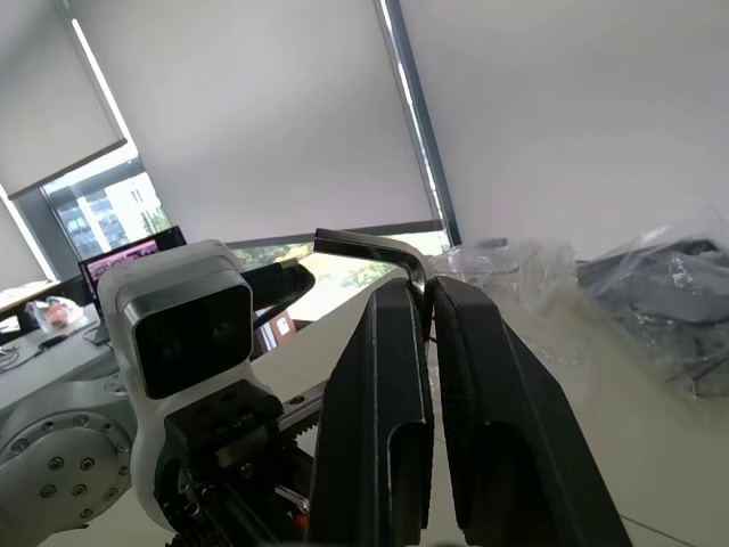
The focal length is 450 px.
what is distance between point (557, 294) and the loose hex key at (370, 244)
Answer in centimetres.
51.2 centimeters.
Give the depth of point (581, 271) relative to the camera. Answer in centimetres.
56.1 centimeters.
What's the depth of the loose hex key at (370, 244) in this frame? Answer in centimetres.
10.9 centimeters.
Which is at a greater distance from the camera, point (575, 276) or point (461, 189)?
Point (461, 189).
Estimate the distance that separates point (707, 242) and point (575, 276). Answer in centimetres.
14.4 centimeters.
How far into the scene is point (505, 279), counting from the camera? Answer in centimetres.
61.9 centimeters.
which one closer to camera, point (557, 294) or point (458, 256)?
Point (557, 294).
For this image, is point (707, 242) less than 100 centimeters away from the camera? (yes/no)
Yes.
